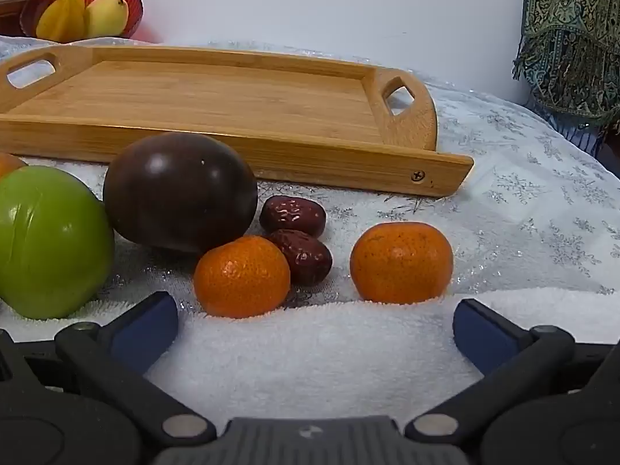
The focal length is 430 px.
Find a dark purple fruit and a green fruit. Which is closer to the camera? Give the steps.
Dark purple fruit: pixel (177, 191), depth ≈ 14.9 cm
Green fruit: pixel (43, 233), depth ≈ 12.4 cm
Compare the depths: 12.4 < 14.9
Closer: green fruit
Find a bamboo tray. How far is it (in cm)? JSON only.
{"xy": [315, 121], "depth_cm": 31.9}
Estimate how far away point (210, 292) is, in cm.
15.0
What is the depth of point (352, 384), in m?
0.124
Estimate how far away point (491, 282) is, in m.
0.190
